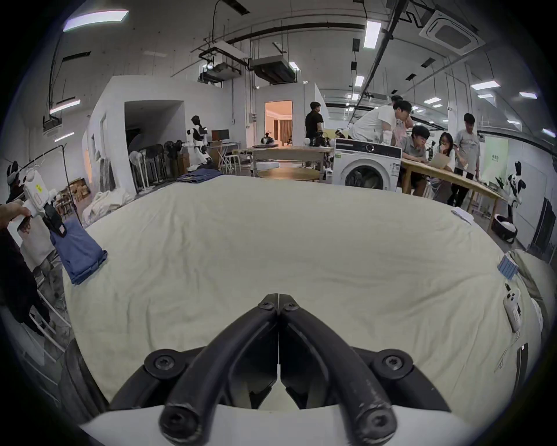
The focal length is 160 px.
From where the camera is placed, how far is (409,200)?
0.68m

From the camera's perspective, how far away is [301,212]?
0.54 meters

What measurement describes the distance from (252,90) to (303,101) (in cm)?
201.2

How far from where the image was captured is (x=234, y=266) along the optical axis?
31.8 cm

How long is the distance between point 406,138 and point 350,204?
1.89 m

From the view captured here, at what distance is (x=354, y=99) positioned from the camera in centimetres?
584.4

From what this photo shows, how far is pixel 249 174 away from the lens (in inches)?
153.75

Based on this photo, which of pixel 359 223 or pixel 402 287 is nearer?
pixel 402 287

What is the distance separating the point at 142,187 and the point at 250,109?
459.6 centimetres

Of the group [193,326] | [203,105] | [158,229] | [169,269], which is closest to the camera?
[193,326]

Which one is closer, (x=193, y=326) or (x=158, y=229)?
(x=193, y=326)

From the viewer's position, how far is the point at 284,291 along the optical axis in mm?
263

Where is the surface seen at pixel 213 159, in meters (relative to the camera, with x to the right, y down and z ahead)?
(-1.854, -1.819, 4.271)

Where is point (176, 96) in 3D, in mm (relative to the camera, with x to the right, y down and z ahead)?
(-2850, -3549, 3127)

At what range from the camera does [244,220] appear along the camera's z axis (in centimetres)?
49.4

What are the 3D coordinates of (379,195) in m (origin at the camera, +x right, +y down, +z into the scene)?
(0.517, -0.143, 0.740)

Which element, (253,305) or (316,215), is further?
(316,215)

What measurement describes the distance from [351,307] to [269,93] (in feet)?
23.04

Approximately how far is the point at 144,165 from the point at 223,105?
3.65 meters

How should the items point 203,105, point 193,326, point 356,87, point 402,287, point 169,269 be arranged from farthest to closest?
point 356,87, point 203,105, point 169,269, point 402,287, point 193,326

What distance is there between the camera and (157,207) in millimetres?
613

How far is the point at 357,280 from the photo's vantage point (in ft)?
0.90

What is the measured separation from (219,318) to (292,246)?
222 mm
